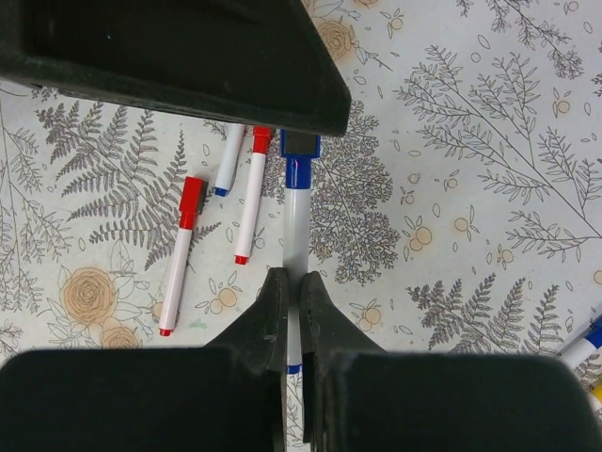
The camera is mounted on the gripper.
130 mm: is the point at (98, 109) farther than that from the camera?
yes
What's the distance from my viewpoint to the point at (301, 66)? Use mm.
105
the camera and the point at (540, 256) more than 100 mm apart?
yes
The point at (55, 289) from the point at (540, 256), distance? Use mm.
321
Guess how far the point at (55, 289) is from the lens. Use mm.
280
what depth is the point at (258, 210) at
Use mm.
268
how far the point at (98, 109) from the point at (143, 153)
Use mm.
47
